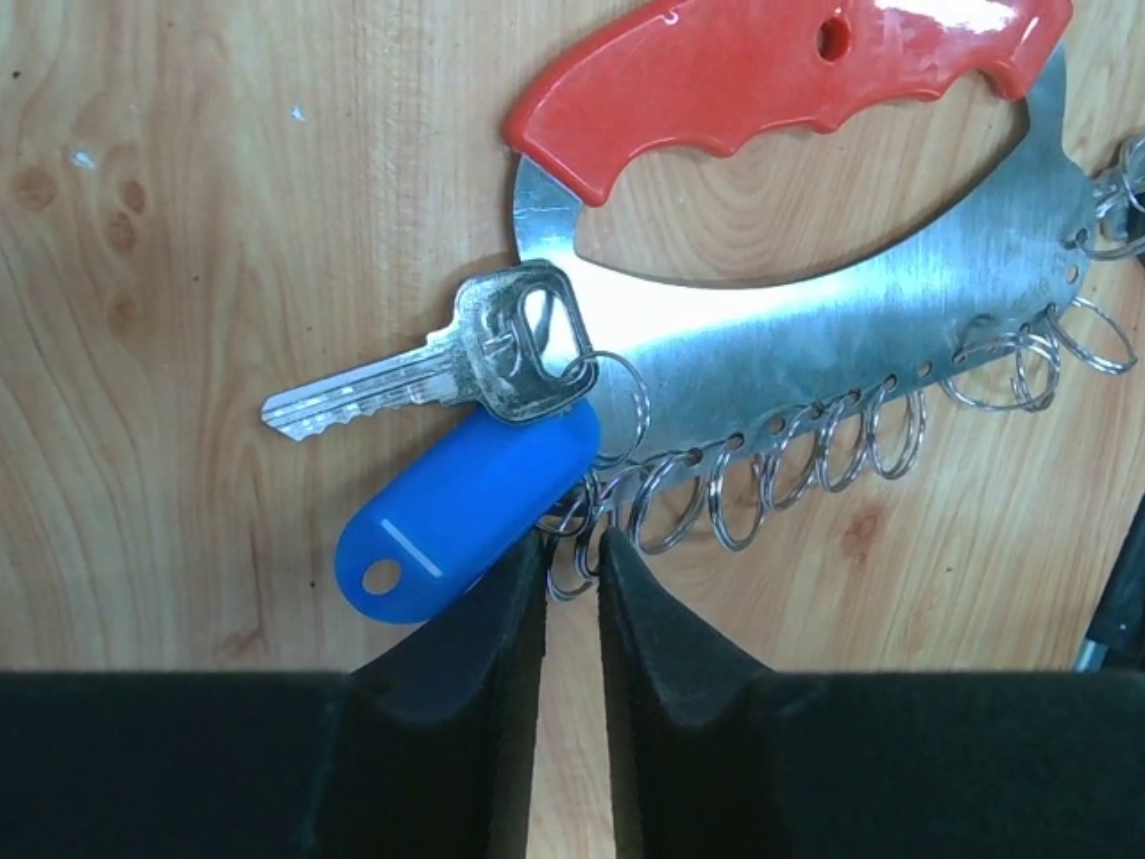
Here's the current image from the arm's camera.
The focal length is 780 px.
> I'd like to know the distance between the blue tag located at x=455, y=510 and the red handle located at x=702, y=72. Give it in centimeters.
approx 8.2 cm
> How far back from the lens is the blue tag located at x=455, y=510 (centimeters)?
The blue tag located at x=455, y=510 sits about 12.0 cm away.
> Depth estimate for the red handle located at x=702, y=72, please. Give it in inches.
5.0 in, roughly.
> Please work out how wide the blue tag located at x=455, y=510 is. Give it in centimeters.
2.0 cm wide.
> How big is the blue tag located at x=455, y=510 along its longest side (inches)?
About 2.0 in, I think.
